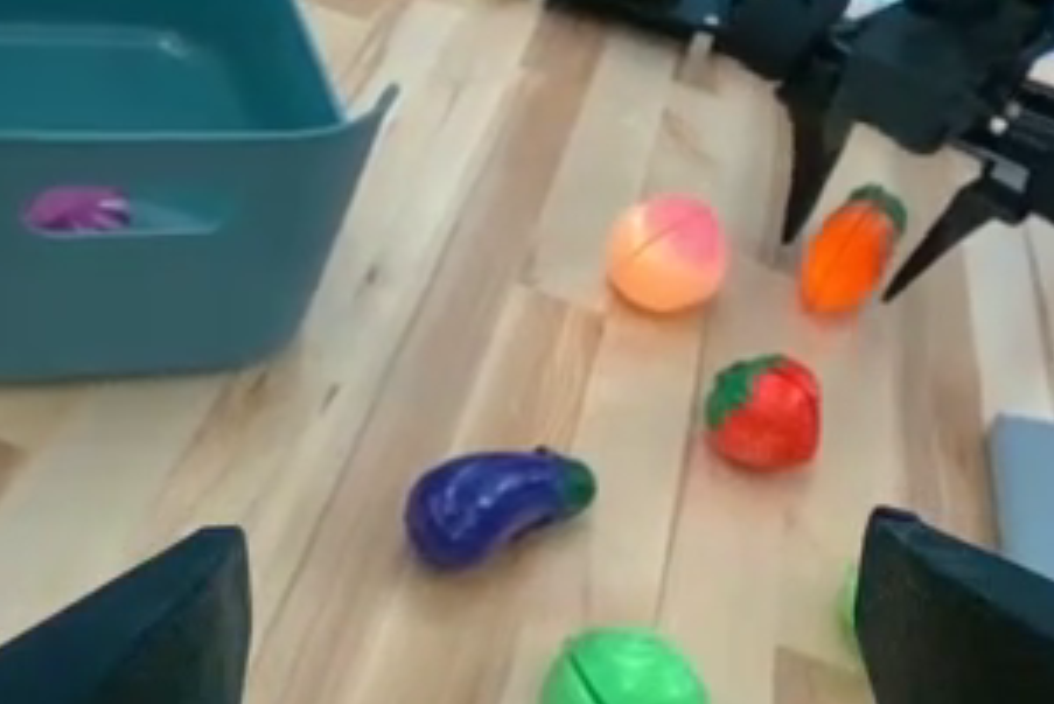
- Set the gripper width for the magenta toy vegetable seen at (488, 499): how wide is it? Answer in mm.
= 31
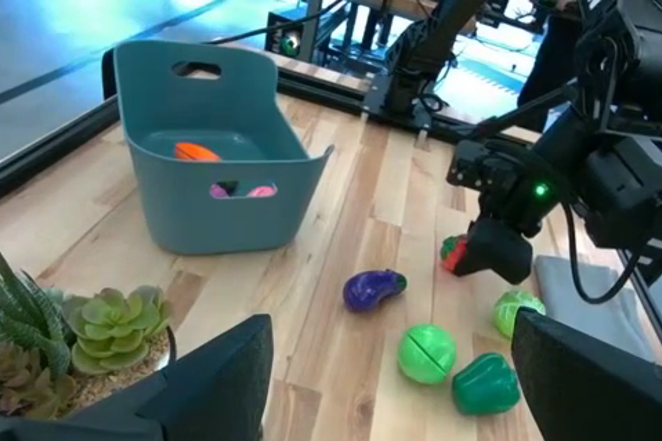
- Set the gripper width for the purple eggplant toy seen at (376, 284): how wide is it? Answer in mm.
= 32
